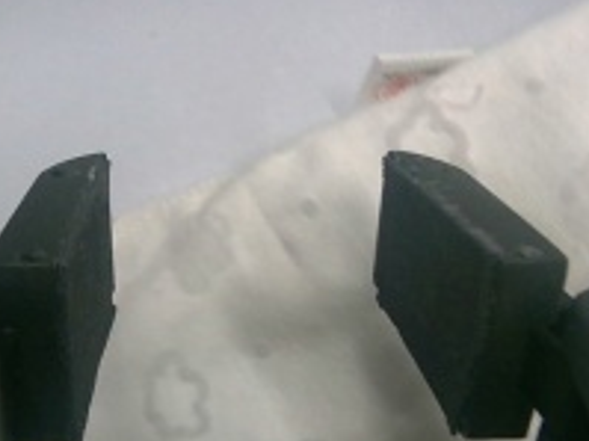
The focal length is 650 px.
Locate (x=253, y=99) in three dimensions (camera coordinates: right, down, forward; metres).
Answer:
(-0.010, -0.029, 0.153)

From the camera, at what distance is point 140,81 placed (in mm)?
160

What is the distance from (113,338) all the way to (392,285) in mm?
64

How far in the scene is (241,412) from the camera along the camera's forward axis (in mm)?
128

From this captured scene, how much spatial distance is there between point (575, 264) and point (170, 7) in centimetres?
11.3

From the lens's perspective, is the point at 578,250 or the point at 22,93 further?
the point at 22,93

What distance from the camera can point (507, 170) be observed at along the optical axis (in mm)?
140

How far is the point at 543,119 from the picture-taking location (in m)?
0.143

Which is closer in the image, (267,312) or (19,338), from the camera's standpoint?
(19,338)

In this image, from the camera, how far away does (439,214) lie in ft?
0.299

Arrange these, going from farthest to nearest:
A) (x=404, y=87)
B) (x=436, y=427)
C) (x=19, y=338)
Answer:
1. (x=404, y=87)
2. (x=436, y=427)
3. (x=19, y=338)

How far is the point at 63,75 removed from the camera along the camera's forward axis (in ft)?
0.536

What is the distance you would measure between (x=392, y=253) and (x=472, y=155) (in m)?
0.047

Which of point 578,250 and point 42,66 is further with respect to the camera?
point 42,66

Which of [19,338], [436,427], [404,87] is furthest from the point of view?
[404,87]

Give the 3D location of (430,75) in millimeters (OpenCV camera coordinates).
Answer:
(30, -33, 150)

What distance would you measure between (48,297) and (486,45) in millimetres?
116

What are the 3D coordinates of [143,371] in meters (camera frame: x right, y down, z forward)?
(-0.032, 0.032, 0.133)

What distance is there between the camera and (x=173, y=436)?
5.02 inches

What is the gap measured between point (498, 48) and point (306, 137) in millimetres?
46

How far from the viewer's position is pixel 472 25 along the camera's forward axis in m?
0.153

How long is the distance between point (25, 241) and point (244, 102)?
3.35 inches

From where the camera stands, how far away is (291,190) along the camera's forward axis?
0.143 meters
